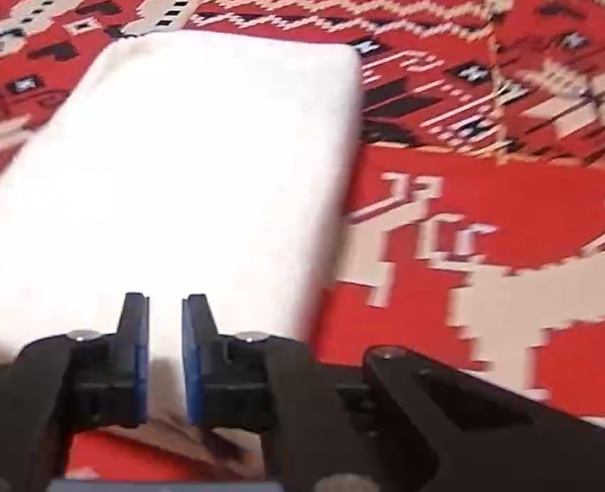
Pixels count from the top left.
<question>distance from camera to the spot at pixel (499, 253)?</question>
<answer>Approximately 26.1 cm.</answer>
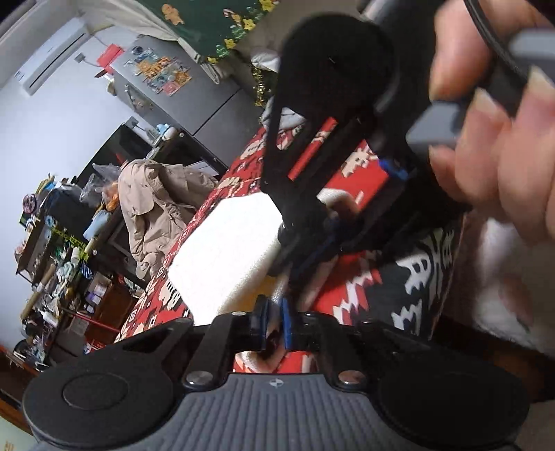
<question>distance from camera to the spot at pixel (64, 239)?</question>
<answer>Approximately 145.4 cm.</answer>
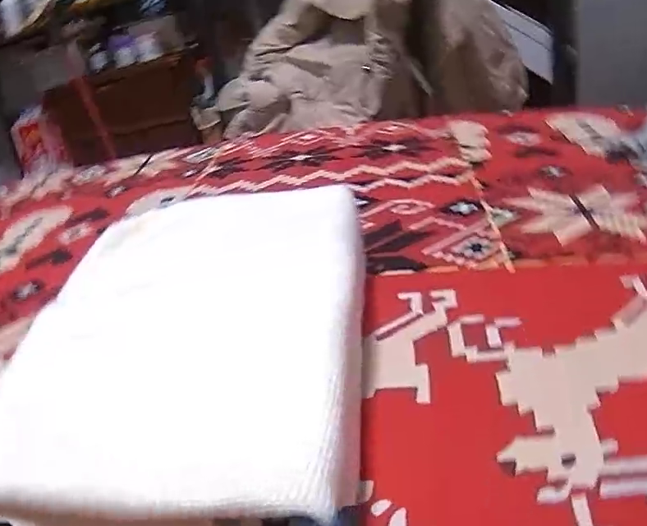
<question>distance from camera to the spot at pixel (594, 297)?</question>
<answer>Approximately 27.2 cm.</answer>
